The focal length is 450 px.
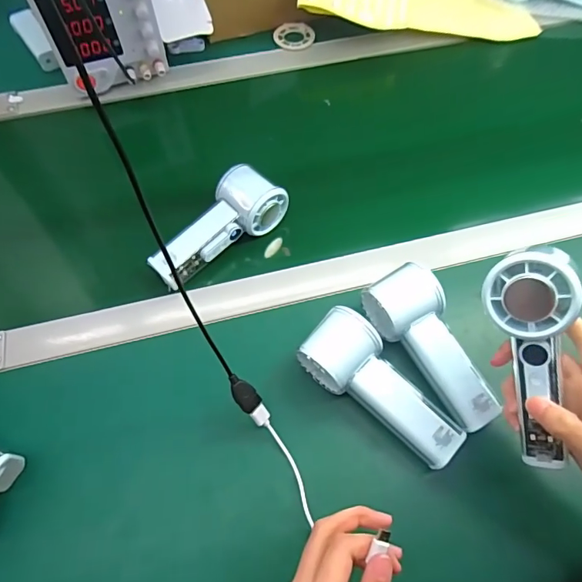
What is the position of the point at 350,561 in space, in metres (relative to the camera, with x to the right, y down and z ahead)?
(0.035, 0.159, 0.265)

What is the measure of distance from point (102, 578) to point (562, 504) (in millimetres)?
387

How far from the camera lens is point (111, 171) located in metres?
0.703

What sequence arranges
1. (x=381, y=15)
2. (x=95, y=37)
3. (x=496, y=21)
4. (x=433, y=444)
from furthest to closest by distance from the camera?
(x=496, y=21), (x=381, y=15), (x=95, y=37), (x=433, y=444)

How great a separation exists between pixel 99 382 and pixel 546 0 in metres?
0.830

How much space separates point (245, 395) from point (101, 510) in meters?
0.160

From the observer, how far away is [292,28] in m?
0.658

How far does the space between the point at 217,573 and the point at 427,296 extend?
286 mm

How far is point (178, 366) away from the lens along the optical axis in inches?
16.56

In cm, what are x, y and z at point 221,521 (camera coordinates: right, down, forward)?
(-5.7, 18.8, 36.9)

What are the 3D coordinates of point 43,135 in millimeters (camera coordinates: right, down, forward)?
(-346, -217, 631)

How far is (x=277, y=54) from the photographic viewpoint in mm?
646

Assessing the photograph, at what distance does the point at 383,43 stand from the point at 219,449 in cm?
56.9

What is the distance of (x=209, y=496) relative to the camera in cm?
37.9

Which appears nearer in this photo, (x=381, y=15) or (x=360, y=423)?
(x=360, y=423)

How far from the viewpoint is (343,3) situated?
1.910ft

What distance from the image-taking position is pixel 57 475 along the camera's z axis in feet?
1.300

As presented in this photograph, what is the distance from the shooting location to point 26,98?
1.943ft

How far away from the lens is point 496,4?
0.670 meters

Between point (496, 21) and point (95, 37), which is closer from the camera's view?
point (95, 37)

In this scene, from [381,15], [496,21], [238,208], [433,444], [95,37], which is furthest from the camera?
[496,21]

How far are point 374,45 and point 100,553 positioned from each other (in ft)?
2.217

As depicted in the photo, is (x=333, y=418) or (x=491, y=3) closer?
(x=333, y=418)
